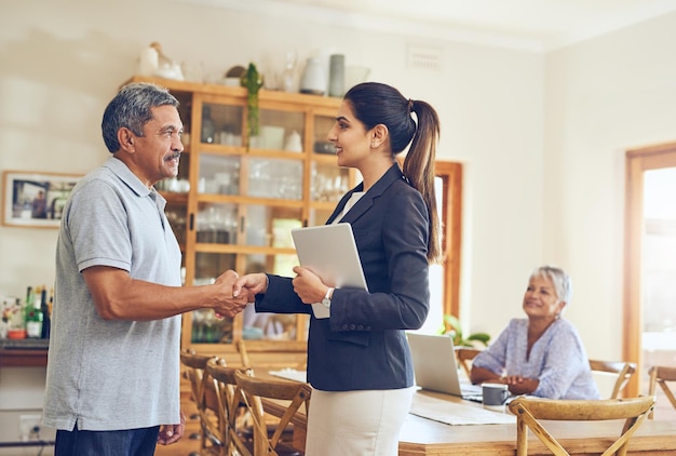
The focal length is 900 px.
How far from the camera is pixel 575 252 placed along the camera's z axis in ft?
19.8

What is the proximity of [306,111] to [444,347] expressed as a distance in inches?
99.4

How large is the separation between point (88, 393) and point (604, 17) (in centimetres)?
472

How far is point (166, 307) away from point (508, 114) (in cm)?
481

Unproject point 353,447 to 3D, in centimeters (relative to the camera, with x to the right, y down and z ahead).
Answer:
(3, 48, 194)

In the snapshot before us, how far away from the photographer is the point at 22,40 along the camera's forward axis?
17.0ft

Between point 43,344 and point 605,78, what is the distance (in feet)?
12.4

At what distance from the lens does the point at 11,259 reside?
16.9 feet

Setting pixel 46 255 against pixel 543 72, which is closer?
pixel 46 255

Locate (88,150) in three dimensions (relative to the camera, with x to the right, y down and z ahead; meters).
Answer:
(-1.48, -0.46, 5.31)

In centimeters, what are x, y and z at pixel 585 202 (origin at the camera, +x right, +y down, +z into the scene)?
(165, -17, 596)

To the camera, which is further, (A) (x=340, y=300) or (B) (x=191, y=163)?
(B) (x=191, y=163)

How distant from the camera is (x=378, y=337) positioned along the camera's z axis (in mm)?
1976

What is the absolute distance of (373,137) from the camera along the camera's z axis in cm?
210

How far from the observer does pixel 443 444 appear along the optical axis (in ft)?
7.60

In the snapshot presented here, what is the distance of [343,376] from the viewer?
6.41 ft

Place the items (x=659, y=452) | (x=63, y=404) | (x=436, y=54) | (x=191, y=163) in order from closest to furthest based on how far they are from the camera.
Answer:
(x=63, y=404)
(x=659, y=452)
(x=191, y=163)
(x=436, y=54)

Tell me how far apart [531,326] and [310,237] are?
2.16 m

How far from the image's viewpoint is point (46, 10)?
5.23m

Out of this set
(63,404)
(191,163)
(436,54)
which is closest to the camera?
(63,404)

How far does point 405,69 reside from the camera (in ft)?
20.0

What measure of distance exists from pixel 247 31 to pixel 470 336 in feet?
8.01
